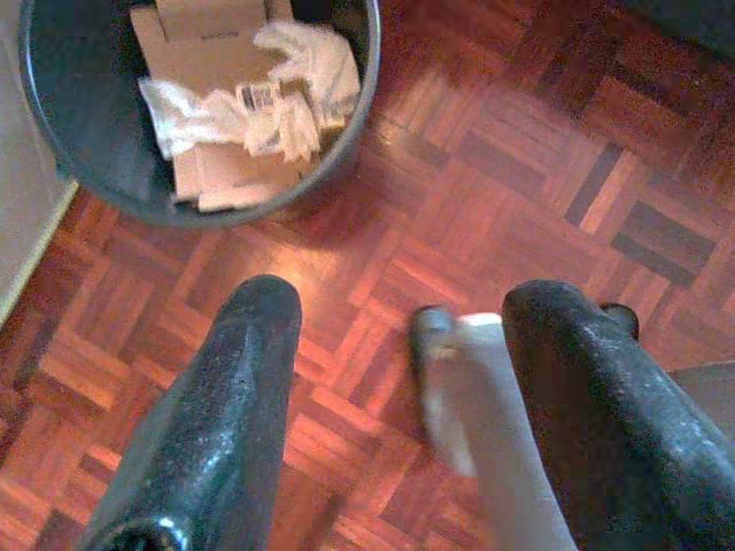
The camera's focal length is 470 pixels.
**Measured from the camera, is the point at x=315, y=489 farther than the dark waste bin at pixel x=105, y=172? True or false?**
true

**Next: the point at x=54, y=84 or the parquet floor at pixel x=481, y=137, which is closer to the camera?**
The closer one is the point at x=54, y=84.

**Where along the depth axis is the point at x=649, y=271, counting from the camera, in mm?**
625 millimeters, roughly.

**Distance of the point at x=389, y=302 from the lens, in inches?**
That's 25.3 inches.

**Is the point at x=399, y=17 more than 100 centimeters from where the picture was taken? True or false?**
false

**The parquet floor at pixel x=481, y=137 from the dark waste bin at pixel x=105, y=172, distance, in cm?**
It's about 46.1 centimeters.

